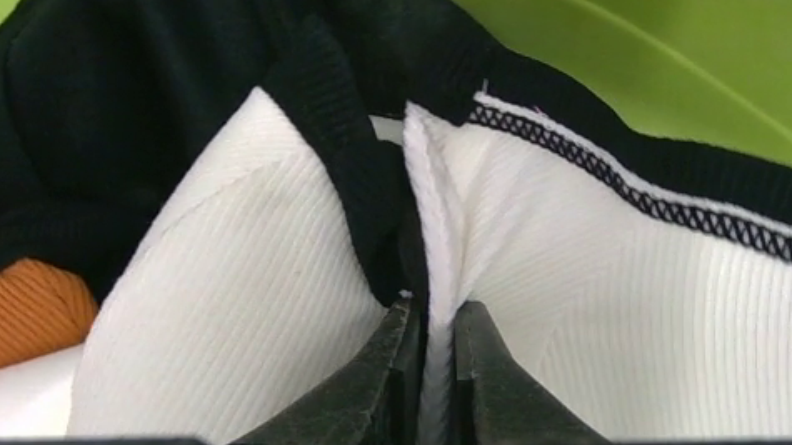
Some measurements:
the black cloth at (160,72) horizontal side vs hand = Left.
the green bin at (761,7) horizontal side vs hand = Right.
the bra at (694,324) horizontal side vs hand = Right.
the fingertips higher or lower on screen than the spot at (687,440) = Higher.
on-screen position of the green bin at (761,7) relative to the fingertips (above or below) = Above.
